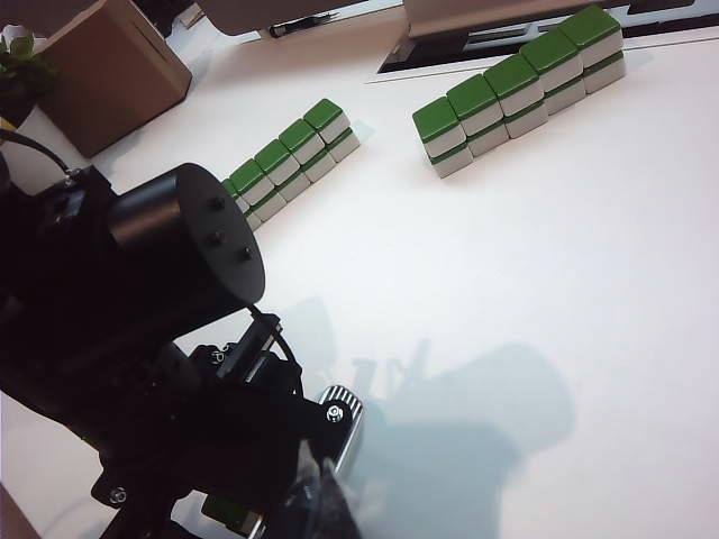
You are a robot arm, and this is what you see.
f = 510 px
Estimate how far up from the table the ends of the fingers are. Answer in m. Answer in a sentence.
The tips are 0.203 m up.
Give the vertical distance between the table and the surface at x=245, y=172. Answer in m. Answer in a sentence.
It's 0.044 m up.
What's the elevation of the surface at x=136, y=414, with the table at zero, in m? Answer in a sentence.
It's 0.145 m up.
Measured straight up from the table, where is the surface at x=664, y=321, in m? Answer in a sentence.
Its height is 0.000 m.
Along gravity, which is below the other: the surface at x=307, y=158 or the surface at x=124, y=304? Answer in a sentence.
The surface at x=307, y=158 is lower.
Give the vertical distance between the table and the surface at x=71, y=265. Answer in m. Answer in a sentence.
Its height is 0.212 m.
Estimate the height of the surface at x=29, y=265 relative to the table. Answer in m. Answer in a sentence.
It's 0.219 m up.
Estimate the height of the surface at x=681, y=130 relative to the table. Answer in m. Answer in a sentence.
Its height is 0.000 m.
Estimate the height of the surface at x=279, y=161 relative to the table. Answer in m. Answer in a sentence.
It's 0.043 m up.
